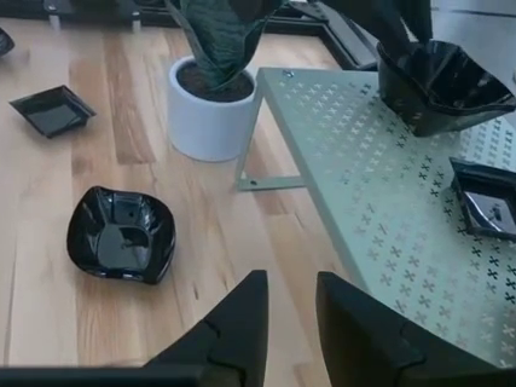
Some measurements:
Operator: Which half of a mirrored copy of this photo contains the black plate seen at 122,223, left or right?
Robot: right
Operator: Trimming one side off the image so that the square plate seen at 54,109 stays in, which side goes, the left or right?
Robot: right
